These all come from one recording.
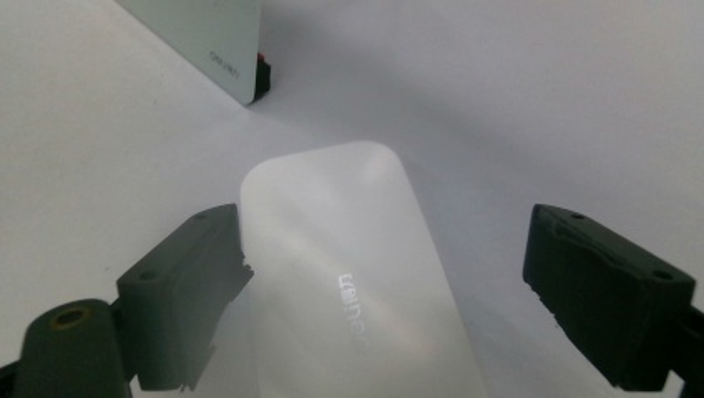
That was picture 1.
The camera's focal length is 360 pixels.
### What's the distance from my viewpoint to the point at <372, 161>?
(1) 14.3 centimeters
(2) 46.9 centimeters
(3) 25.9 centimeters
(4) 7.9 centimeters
(1) 14.3 centimeters

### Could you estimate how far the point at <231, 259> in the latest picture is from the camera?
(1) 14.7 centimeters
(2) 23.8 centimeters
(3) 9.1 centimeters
(3) 9.1 centimeters

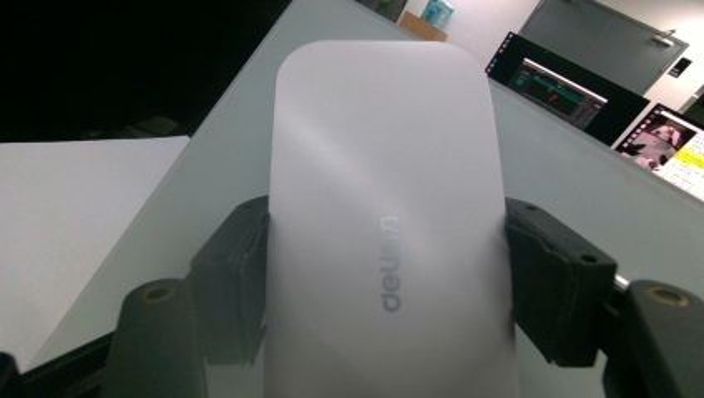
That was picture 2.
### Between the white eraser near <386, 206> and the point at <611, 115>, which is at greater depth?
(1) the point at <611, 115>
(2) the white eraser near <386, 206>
(1) the point at <611, 115>

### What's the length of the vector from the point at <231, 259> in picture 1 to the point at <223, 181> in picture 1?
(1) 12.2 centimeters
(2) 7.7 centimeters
(2) 7.7 centimeters

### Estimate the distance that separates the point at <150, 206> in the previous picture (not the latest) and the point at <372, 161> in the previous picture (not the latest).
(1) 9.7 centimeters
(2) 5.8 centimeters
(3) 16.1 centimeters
(1) 9.7 centimeters

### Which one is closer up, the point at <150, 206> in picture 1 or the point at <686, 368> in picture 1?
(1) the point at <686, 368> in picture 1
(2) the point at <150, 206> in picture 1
(1) the point at <686, 368> in picture 1

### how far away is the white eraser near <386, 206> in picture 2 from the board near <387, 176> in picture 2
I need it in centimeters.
0.8 centimeters

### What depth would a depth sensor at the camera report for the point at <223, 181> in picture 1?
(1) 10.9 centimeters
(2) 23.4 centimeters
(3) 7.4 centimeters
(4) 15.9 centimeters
(4) 15.9 centimeters

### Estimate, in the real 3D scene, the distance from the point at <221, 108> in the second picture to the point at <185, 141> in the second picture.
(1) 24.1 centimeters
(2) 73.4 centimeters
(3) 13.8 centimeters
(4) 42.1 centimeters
(4) 42.1 centimeters

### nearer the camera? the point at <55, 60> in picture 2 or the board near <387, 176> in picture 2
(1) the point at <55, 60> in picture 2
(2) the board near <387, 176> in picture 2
(2) the board near <387, 176> in picture 2

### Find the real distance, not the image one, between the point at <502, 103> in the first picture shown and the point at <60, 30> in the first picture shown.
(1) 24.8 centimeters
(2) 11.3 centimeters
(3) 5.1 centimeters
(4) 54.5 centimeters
(1) 24.8 centimeters

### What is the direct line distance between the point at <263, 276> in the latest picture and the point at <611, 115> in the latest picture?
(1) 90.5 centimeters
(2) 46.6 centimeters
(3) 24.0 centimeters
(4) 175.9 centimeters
(4) 175.9 centimeters

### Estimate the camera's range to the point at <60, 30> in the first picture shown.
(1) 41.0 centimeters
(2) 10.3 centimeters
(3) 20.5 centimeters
(3) 20.5 centimeters

